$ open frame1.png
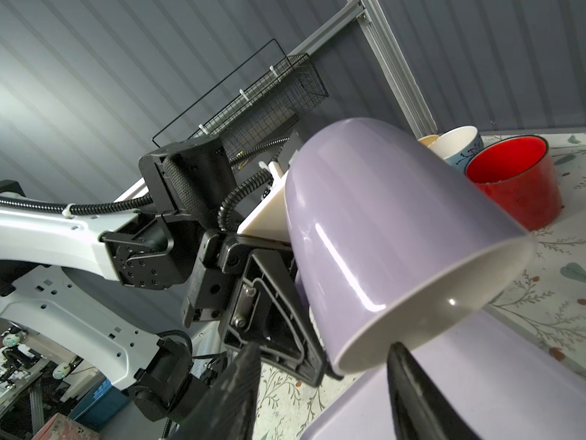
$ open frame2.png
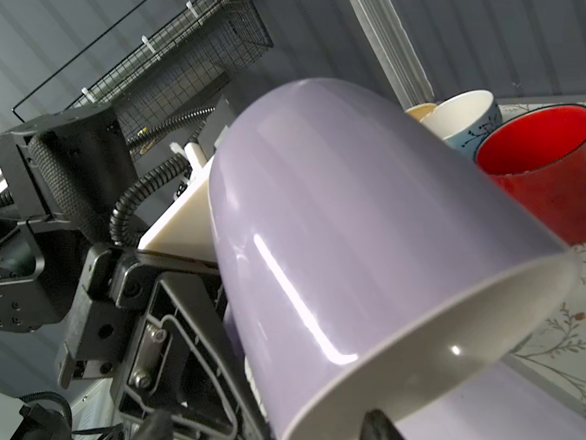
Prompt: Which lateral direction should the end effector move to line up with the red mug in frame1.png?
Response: Right

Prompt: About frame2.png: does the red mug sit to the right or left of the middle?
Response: Right

